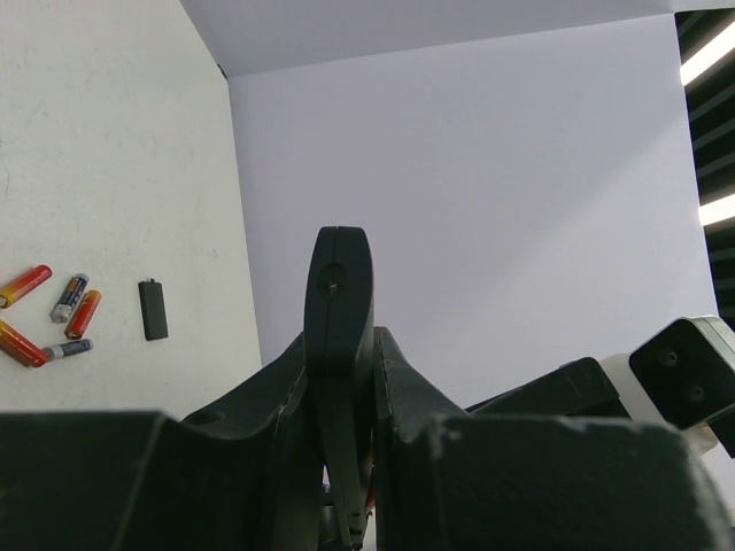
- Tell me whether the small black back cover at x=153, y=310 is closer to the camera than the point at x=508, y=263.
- yes
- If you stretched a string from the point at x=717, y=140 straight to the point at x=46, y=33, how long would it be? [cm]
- about 263.3 cm
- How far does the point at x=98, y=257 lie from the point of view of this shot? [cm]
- about 36.6 cm
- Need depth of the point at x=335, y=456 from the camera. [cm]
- about 11.0 cm
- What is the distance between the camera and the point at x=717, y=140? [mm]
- about 2101 mm
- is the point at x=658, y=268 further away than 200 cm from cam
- no
